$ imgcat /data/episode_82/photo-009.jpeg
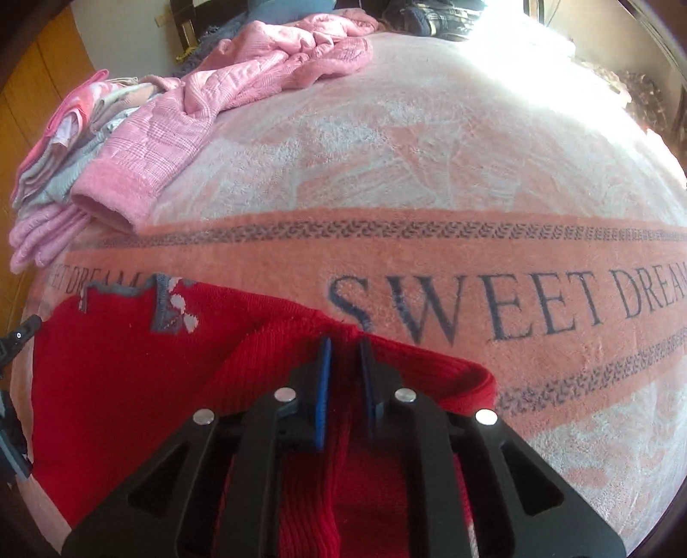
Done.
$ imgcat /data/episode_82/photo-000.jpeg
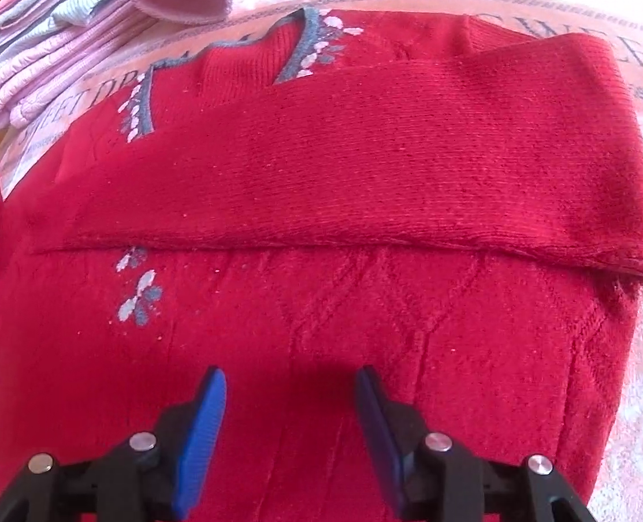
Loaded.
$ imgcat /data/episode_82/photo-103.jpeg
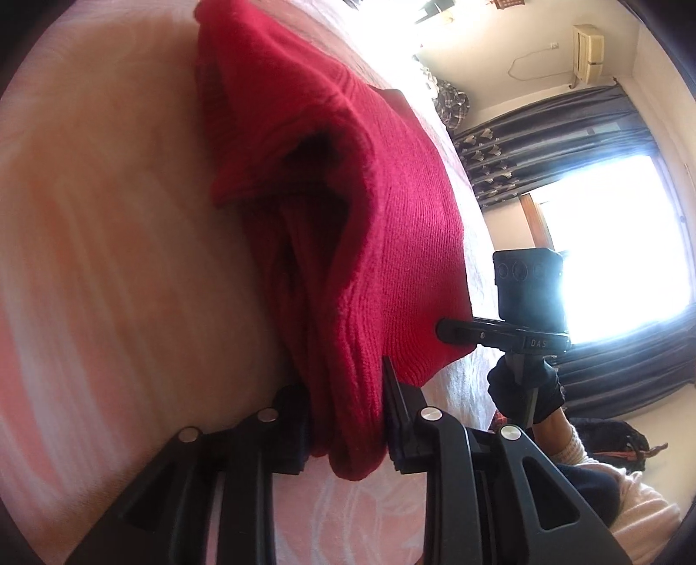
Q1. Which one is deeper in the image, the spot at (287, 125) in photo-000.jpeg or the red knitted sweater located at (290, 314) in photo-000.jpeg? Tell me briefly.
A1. Probably the spot at (287, 125) in photo-000.jpeg.

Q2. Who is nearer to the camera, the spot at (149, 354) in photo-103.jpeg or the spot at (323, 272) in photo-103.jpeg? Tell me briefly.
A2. That's the spot at (149, 354) in photo-103.jpeg.

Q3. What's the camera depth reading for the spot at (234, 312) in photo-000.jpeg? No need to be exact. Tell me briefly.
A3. The depth is 14 cm.

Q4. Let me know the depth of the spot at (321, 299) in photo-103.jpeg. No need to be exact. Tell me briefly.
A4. 9 cm.

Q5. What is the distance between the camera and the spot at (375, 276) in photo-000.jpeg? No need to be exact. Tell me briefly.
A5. About 13 cm.

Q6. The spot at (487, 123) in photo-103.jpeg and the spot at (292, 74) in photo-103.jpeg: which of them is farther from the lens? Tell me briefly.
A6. The farther one is the spot at (487, 123) in photo-103.jpeg.

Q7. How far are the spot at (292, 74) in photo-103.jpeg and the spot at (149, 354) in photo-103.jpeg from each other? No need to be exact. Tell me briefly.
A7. It's about 11 cm.

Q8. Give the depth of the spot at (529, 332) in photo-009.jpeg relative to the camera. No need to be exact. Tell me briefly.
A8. Close to 12 cm.

